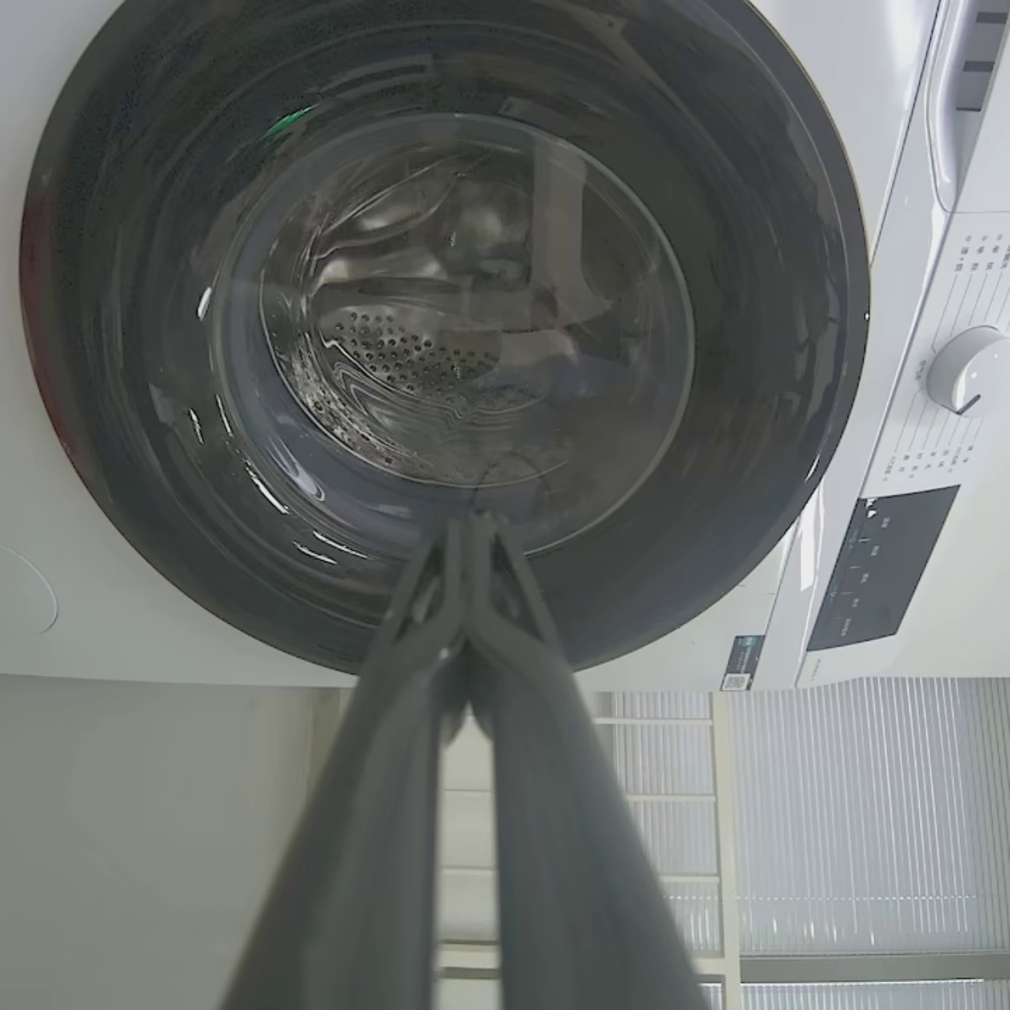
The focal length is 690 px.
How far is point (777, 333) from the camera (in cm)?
40.1
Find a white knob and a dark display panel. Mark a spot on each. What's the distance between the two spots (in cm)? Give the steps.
White knob: pixel (970, 371), depth ≈ 43.7 cm
Dark display panel: pixel (880, 568), depth ≈ 54.2 cm
Difference across the image ≈ 14.0 cm
Depth difference = 54.2 - 43.7 = 10.5 cm
Total distance = √(difference across the image² + depth difference²) = √(14.0² + 10.5²) = 17.5 cm
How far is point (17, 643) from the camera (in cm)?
60.2
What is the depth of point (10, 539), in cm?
53.6
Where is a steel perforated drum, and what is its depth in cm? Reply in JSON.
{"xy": [425, 366], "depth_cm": 49.4}
